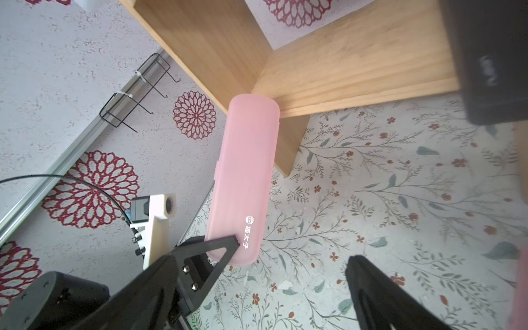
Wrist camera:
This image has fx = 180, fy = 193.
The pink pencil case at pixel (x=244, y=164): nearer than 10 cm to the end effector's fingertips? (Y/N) N.
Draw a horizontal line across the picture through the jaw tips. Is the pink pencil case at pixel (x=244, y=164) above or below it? Above.
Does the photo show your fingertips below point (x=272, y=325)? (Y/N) N.
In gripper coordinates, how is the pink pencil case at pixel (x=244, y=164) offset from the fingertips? 2.6 cm left, 3.2 cm down, 17.0 cm forward.
